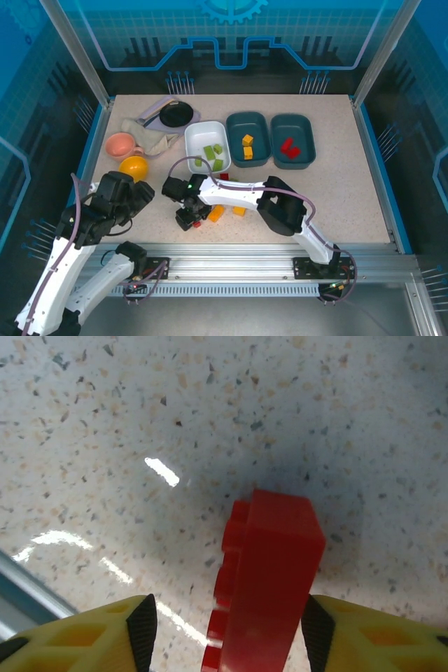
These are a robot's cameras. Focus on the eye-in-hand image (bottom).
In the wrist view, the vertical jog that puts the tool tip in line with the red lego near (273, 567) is 1 inch up.
